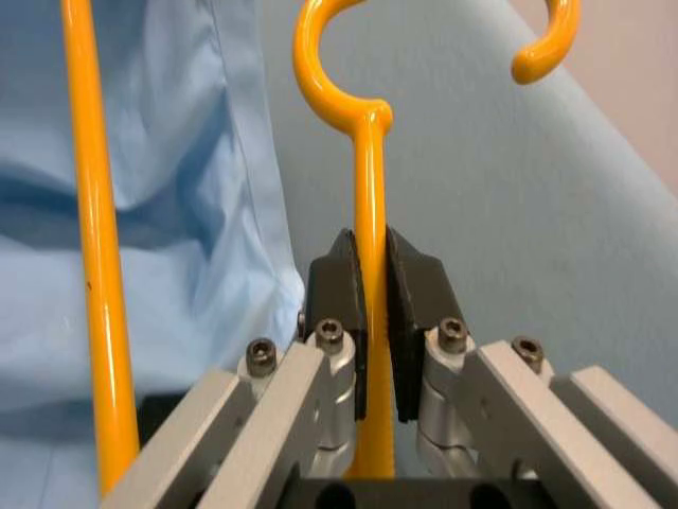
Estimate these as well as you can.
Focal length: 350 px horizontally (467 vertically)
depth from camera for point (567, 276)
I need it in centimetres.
approximately 35.3 centimetres
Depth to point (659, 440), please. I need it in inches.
approximately 2.4 inches
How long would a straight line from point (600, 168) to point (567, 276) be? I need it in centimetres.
approximately 9.1 centimetres
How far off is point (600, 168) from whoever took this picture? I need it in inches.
approximately 13.9 inches
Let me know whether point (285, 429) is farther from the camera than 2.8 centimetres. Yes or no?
yes
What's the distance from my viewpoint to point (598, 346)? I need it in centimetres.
approximately 34.1 centimetres
